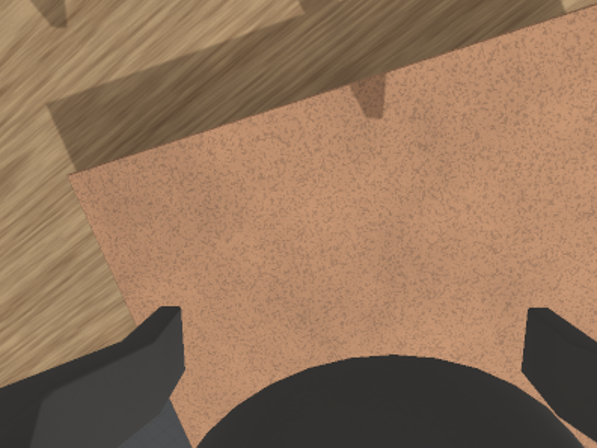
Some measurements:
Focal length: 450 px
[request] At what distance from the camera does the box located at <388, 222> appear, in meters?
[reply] Its depth is about 0.208 meters.
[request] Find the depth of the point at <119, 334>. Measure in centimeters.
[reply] Somewhere near 27.8 centimeters.
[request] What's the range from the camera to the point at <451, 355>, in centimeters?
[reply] Approximately 22.2 centimeters.
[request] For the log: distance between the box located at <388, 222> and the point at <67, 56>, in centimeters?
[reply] About 18.2 centimeters, straight-line.
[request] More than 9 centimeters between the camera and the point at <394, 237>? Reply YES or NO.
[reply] YES.
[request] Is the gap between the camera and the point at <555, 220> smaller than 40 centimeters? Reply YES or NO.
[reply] YES.
